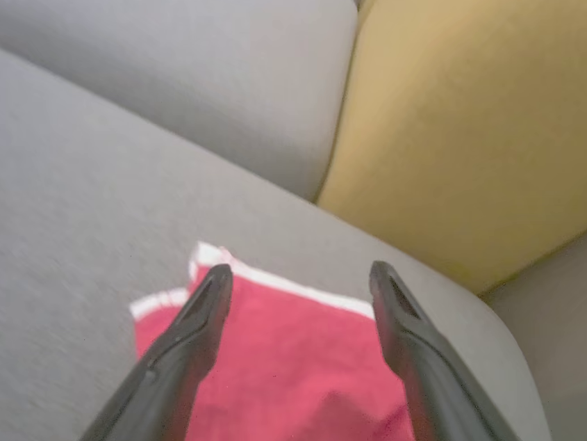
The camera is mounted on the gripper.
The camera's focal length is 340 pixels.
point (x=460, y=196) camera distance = 438 millimetres
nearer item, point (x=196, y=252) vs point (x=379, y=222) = point (x=196, y=252)
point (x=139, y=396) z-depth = 62 millimetres
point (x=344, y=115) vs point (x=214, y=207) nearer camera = point (x=214, y=207)
